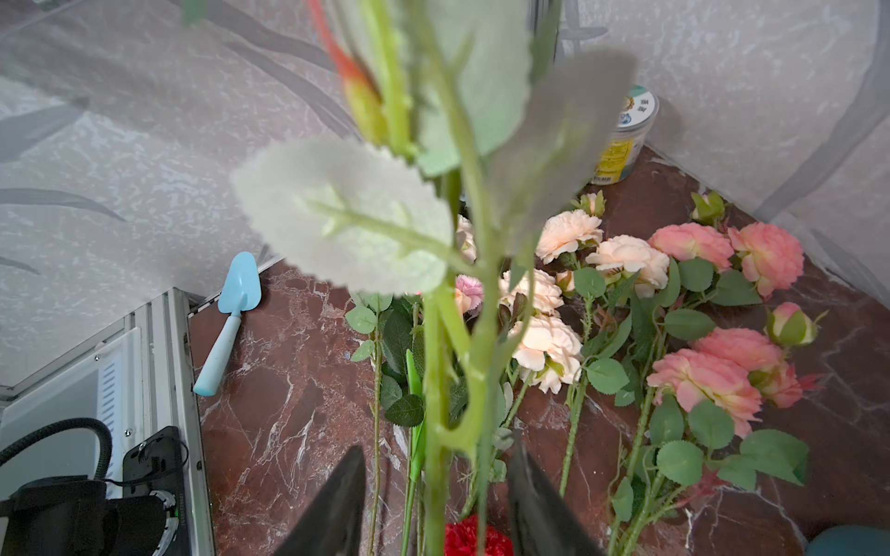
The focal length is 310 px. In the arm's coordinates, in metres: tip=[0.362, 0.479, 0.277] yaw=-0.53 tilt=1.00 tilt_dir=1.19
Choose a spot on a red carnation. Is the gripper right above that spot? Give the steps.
Red carnation: at (459, 531)
Going straight down, the gripper lands at: (490, 469)
Error right in the image ≈ -0.029 m
Error up in the image ≈ -0.046 m
Image right, in the arm's axes = (cos(yaw), sin(yaw)) = (cos(-0.53), sin(-0.53)) = (0.863, -0.506)
Image up, in the arm's axes = (-sin(yaw), cos(yaw)) = (0.506, 0.863)
Move = error right × image right + error up × image up = -0.029 × (0.863, -0.506) + (-0.046) × (0.506, 0.863) = (-0.048, -0.025) m
New position = tip + move = (0.362, 0.479) + (-0.048, -0.025) = (0.314, 0.454) m
Length of the move = √((-0.048)² + (-0.025)²) = 0.054 m
Lined up (within 0.02 m)? 0.054 ≥ 0.02, so no
